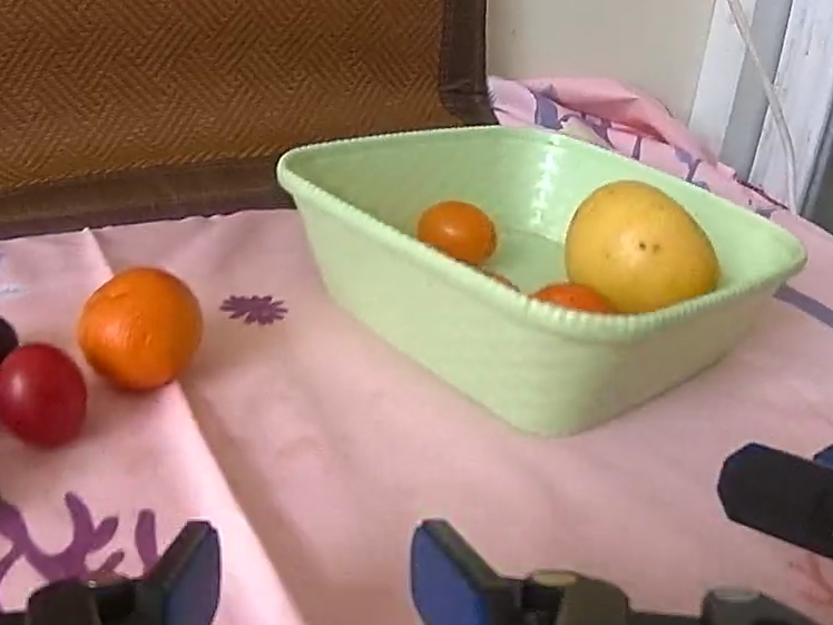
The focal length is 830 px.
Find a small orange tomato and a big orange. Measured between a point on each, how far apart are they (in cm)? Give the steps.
Small orange tomato: pixel (464, 227), depth: about 34.7 cm
Big orange: pixel (143, 318), depth: about 25.3 cm
Difference in the image plane: about 12.3 cm
Depth difference = 34.7 - 25.3 = 9.4 cm
Straight-line distance = sqrt(difference in the image plane^2 + depth difference^2) = sqrt(12.3^2 + 9.4^2) = 15.5 cm
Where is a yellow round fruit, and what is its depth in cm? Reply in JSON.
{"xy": [638, 247], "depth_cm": 28.2}
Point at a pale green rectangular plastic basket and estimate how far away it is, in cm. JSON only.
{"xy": [545, 368], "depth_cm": 24.1}
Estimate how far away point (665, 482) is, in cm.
24.8
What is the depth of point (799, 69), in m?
0.556
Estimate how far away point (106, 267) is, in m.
0.329
